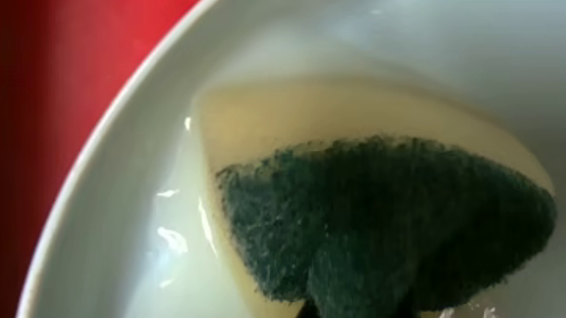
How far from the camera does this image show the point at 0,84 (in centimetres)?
9.2

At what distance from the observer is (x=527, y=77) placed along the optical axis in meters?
0.10

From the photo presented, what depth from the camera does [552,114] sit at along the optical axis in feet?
0.32

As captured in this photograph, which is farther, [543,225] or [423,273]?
[543,225]

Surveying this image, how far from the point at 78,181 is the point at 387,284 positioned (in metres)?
0.05

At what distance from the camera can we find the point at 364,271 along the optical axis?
0.08 meters

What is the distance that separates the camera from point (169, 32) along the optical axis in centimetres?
9.1

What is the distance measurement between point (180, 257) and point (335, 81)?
0.04 m

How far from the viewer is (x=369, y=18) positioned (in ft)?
0.30

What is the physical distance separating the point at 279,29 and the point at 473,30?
1.45 inches

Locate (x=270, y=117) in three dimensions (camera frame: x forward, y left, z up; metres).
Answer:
(0.090, 0.002, 0.007)

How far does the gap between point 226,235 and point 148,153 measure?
0.064 feet

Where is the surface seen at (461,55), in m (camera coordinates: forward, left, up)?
(0.094, -0.034, 0.020)

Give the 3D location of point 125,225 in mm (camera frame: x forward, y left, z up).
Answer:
(95, 27, -12)

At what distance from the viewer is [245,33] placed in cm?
9.0

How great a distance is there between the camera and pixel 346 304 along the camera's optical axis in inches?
3.03

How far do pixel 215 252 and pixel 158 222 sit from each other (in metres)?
0.01

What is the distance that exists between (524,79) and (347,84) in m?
0.04

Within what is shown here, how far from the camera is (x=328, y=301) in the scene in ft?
0.26
